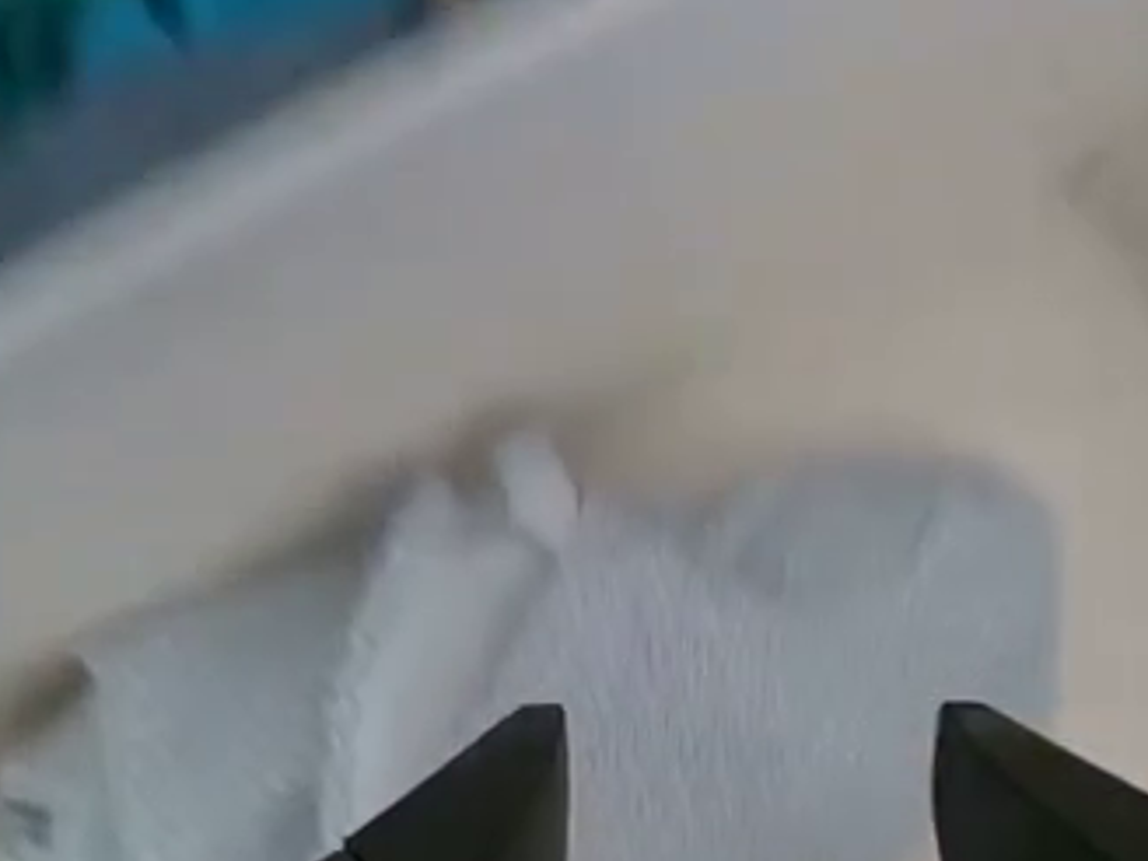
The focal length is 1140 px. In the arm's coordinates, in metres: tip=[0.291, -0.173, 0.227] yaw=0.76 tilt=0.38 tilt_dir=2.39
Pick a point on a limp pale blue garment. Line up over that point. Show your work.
Limp pale blue garment: pixel (656, 715)
Where the gripper would land: (695, 657)
Gap right in the picture ≈ -0.009 m
Gap up in the picture ≈ -0.014 m
Picture right, in the arm's axes = (cos(yaw), sin(yaw)) = (cos(0.76), sin(0.76)) = (0.725, 0.689)
Picture up, in the arm's axes = (-sin(yaw), cos(yaw)) = (-0.689, 0.725)
Move = gap right · picture right + gap up · picture up = -0.009 · (0.725, 0.689) + (-0.014) · (-0.689, 0.725) = (0.003, -0.016) m
New position = tip + move = (0.291, -0.173) + (0.003, -0.016) = (0.294, -0.189) m
Distance to move = √(0.003² + (-0.016)²) = 0.016 m
Lined up already (within 0.02 m)? 0.016 < 0.02, so yes
